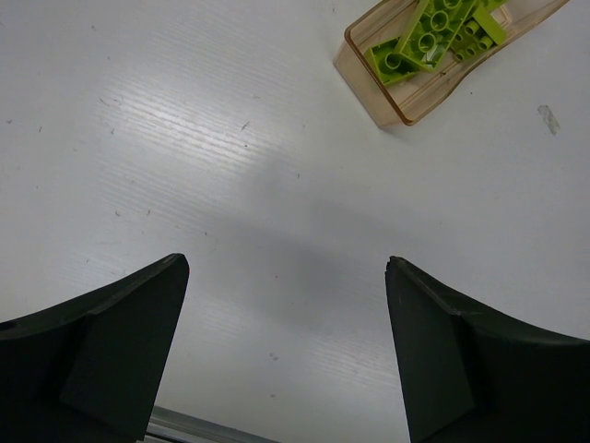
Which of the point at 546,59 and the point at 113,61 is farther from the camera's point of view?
the point at 546,59

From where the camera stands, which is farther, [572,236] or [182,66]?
[572,236]

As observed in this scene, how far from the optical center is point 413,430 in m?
0.109

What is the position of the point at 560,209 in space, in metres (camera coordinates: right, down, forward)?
(0.255, -0.015, 0.344)

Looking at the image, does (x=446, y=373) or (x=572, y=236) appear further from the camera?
(x=572, y=236)

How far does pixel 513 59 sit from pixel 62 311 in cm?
38.1

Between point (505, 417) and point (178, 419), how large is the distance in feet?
1.144

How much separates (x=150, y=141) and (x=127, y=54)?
0.070 metres

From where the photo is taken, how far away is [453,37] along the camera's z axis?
0.866 ft

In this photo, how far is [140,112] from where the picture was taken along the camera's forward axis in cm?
29.7

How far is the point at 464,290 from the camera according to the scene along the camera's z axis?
0.347m

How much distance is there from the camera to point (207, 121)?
0.994ft

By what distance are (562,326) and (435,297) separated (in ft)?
1.198

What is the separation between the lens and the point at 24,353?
0.065 metres

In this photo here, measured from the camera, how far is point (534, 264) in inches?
13.77

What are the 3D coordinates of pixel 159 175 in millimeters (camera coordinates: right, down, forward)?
(-115, -41, 306)

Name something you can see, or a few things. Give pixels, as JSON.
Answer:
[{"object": "orange-tan see-through container", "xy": [387, 101]}]

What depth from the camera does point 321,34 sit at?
0.988 feet
